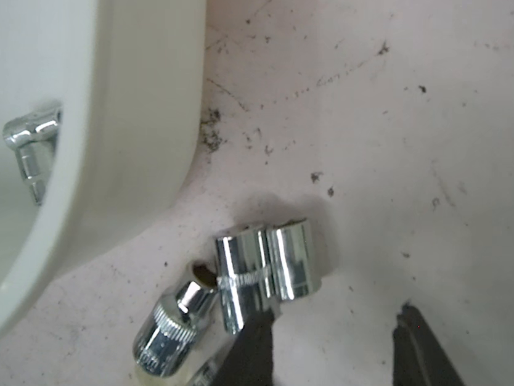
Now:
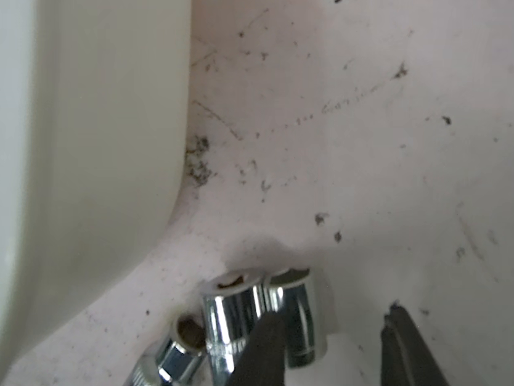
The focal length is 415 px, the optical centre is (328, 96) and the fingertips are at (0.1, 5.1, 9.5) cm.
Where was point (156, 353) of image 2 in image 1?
[174, 292]
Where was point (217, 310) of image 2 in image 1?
[225, 249]
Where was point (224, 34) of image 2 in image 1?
[234, 22]
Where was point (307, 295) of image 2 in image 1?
[304, 239]
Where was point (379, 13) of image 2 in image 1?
[365, 1]
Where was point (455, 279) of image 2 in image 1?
[432, 225]
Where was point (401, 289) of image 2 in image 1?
[385, 236]
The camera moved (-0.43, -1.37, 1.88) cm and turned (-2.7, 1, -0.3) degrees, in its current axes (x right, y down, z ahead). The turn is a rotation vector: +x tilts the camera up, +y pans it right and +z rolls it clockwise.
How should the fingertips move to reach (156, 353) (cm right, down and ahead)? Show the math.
Same point in image 1: (174, 292)
Lens distortion: small
With the camera's turn undone = (174, 292) rotated by (2.7, -1, 0.3) degrees = (168, 269)
Parallax in y = 269 - 353 = -84 px
Pixels from centre = 269 - 96 = 173 px
Depth = (focal length * move down - pixels from centre * move ahead) / parallax = (415 * (-1.37) - 173 * 1.88) / (-84) = (-568.55 - 325.24) / (-84) = -893.79 / (-84) = 10.6 cm
Right of the camera ~ -4.4 cm
Down from the camera ~ 6.1 cm
Offset = (right, down, depth) - fingertips = (-4.4, 6.1, 10.6) - (0.1, 5.1, 9.5) = (-4.5, 1.0, 1.1) cm
If I closed now, would that point be between the fingertips? maybe
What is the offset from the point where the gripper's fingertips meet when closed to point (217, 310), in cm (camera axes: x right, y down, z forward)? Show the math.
Same point in image 1: (225, 249)
Lens distortion: small
With the camera's turn undone = (225, 249) rotated by (2.7, -1, 0.3) degrees = (218, 227)
Parallax in y = 227 - 310 = -83 px
Pixels from centre = 227 - 96 = 131 px
Depth = (focal length * move down - pixels from centre * move ahead) / parallax = (415 * (-1.37) - 131 * 1.88) / (-83) = (-568.55 - 246.28) / (-83) = -814.83 / (-83) = 9.8 cm
Right of the camera ~ -2.6 cm
Down from the camera ~ 4.7 cm
Offset = (right, down, depth) - fingertips = (-2.6, 4.7, 9.8) - (0.1, 5.1, 9.5) = (-2.7, -0.4, 0.3) cm
If I closed now, would that point be between the fingertips? maybe
